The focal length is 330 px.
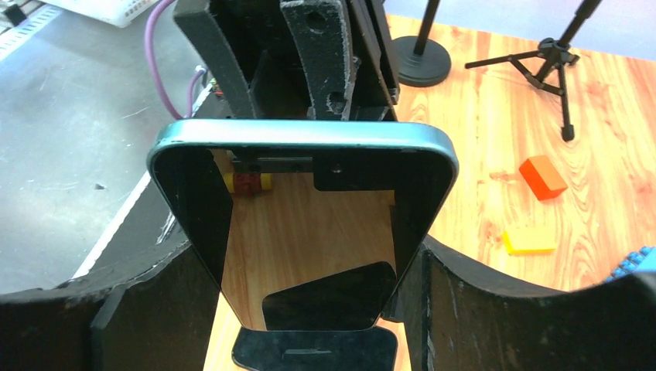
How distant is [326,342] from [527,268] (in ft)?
0.766

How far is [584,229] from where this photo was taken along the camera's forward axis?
1.270 feet

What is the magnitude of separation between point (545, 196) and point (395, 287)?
1.192 ft

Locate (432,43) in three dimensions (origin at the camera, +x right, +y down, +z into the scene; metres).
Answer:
(0.178, -0.231, 0.544)

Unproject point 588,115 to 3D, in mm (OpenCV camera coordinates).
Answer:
(391, -101, 488)

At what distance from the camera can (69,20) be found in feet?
1.907

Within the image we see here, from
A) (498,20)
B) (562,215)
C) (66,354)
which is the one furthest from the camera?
(498,20)

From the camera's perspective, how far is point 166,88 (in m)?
0.496

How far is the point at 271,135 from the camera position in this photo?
0.213 ft

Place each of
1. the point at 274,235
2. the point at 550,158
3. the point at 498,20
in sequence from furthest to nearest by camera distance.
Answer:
the point at 498,20
the point at 550,158
the point at 274,235

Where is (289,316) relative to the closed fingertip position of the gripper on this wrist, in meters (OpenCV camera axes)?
(-0.010, 0.044, 0.006)

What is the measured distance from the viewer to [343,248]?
10.2cm

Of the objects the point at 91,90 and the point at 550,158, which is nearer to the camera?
the point at 550,158

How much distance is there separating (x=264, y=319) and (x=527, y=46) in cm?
64.3

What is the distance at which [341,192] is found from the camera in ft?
0.255

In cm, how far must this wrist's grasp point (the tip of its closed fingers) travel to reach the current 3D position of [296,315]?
4.4

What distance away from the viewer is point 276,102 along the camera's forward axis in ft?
0.542

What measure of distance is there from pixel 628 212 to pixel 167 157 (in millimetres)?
525

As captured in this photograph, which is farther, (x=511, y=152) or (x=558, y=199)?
(x=511, y=152)

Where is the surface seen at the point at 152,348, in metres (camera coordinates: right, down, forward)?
(-0.044, 0.042, 0.083)

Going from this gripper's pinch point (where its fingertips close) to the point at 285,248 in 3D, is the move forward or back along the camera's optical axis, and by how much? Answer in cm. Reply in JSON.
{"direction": "back", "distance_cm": 4.7}

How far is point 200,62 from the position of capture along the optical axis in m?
0.530

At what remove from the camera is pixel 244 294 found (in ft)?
0.434

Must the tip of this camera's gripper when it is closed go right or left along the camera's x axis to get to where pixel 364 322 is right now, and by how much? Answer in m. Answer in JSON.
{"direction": "right", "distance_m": 0.026}

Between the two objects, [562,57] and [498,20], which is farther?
[498,20]

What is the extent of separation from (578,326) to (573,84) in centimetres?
63.1

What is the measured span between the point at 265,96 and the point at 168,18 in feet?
1.846
